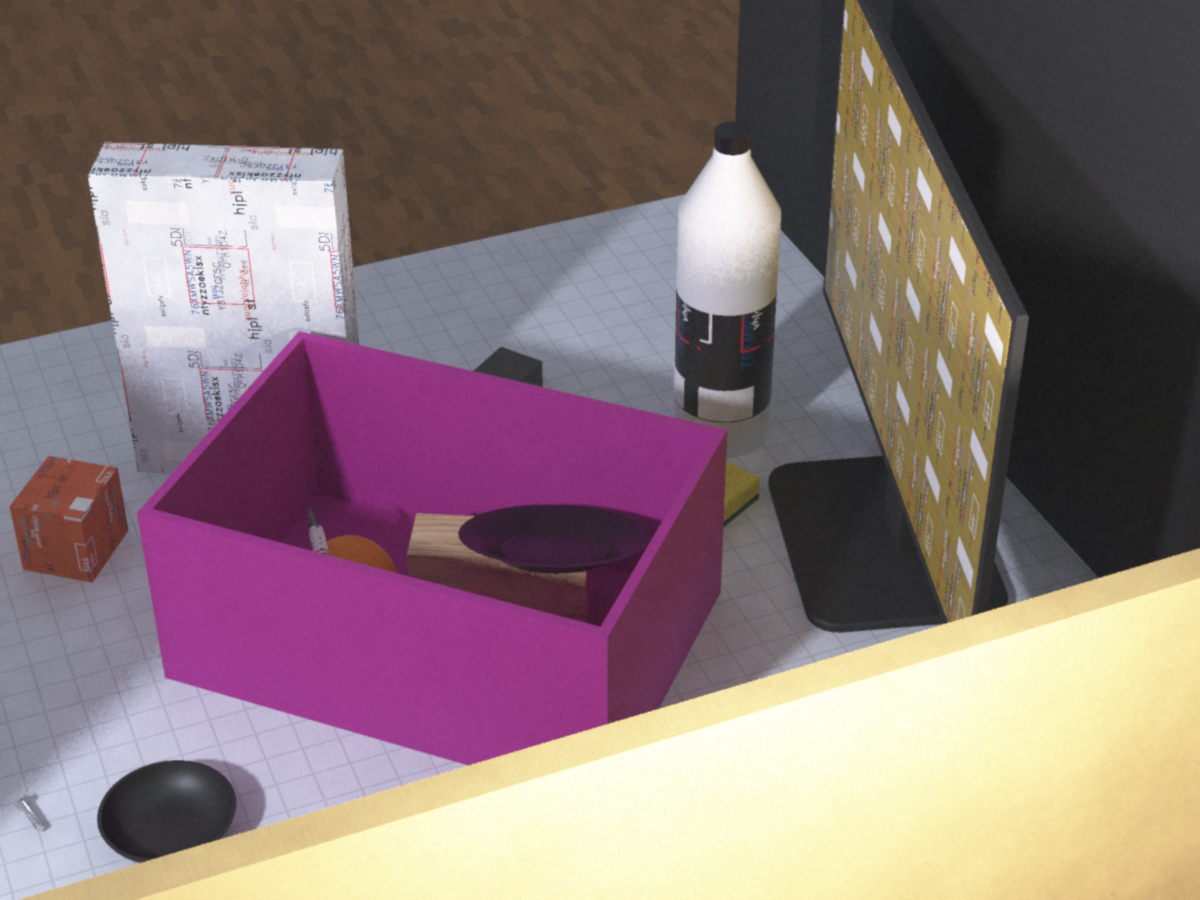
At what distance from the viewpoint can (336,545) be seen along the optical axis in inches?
68.90

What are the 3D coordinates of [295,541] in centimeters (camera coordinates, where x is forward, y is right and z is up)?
(187.2, -26.2, -7.9)

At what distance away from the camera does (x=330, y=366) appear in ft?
6.00

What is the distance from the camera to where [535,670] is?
157.4 centimetres

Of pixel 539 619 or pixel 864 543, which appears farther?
pixel 864 543

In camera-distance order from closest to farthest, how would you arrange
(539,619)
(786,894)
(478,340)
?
(786,894), (539,619), (478,340)

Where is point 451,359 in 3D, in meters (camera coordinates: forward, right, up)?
(2.092, -0.143, 0.087)

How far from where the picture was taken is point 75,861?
158.8 cm

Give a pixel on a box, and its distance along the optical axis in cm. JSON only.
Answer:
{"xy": [215, 275], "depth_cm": 181.8}

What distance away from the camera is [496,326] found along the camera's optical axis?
2.14 m

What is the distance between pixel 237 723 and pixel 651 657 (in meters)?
0.33

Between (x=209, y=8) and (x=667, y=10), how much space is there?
0.92m

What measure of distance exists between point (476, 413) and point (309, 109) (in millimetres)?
2385

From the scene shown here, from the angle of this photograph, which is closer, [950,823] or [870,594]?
[950,823]

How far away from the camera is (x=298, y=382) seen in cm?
183.2

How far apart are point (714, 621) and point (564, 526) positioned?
14.9 centimetres

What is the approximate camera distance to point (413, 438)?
6.039 ft

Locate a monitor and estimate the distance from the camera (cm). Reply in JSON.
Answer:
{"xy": [909, 369], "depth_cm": 171.3}

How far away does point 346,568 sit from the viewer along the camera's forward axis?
5.206ft
